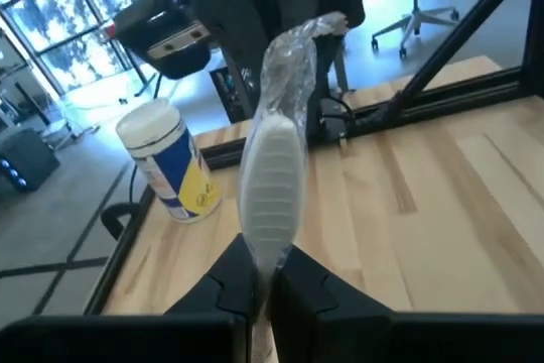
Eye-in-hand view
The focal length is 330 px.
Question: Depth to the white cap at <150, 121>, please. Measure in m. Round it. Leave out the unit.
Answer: 0.49

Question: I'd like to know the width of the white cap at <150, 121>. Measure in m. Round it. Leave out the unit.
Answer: 0.10

